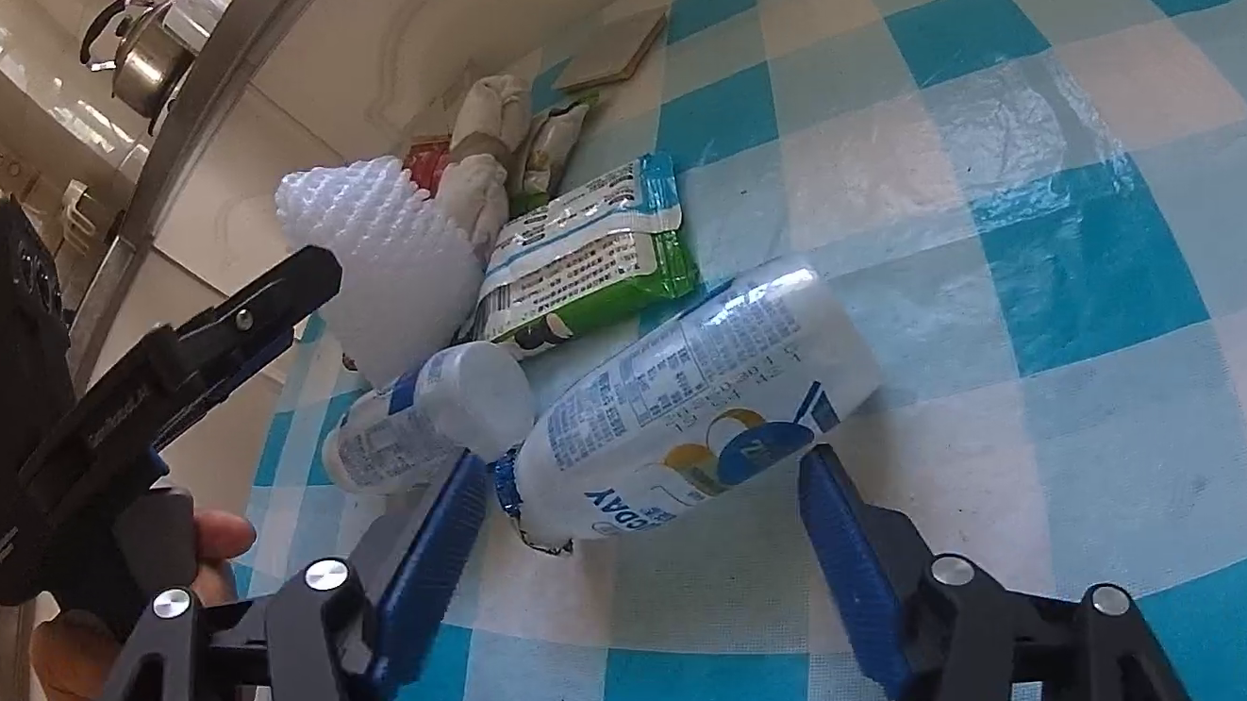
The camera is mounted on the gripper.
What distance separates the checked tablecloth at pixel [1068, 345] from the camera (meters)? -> 0.110 meters
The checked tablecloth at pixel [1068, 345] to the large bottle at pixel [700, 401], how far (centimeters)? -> 8.8 centimeters
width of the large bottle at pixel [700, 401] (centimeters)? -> 3.8 centimeters
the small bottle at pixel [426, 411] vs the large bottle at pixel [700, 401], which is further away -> The small bottle
